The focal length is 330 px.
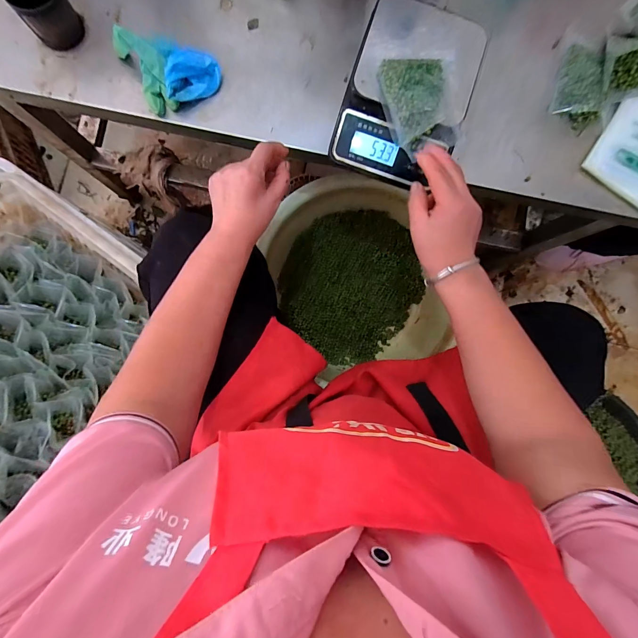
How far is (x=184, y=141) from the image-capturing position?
89.7 cm

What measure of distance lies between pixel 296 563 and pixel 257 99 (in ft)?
1.686

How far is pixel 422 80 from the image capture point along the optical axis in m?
0.384

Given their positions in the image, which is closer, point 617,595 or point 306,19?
point 617,595

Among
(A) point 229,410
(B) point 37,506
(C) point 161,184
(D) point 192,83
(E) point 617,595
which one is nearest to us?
(E) point 617,595

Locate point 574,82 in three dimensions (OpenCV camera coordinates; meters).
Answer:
(0.356, -0.330, 0.464)

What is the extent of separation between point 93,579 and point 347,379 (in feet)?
1.280

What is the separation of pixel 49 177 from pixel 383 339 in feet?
3.136

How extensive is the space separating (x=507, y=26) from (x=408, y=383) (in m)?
0.540

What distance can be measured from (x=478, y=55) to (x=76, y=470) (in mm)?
597

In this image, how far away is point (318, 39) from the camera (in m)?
0.458

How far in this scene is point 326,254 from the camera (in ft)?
2.140

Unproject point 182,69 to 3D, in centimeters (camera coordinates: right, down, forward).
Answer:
(-17.1, -31.2, 41.7)

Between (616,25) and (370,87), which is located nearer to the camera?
(370,87)

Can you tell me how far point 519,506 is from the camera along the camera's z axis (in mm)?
212

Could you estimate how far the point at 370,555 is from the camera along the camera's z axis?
0.601ft

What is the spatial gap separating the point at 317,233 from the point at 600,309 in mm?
866

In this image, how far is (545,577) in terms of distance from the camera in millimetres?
166

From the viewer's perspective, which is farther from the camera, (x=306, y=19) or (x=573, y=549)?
(x=306, y=19)

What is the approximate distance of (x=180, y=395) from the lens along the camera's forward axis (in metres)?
0.309

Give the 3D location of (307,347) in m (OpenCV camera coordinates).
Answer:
(-0.016, 0.041, 0.470)

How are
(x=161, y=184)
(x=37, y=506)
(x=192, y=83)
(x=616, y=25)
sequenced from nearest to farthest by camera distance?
(x=37, y=506), (x=192, y=83), (x=616, y=25), (x=161, y=184)

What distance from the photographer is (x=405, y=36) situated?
1.356 ft
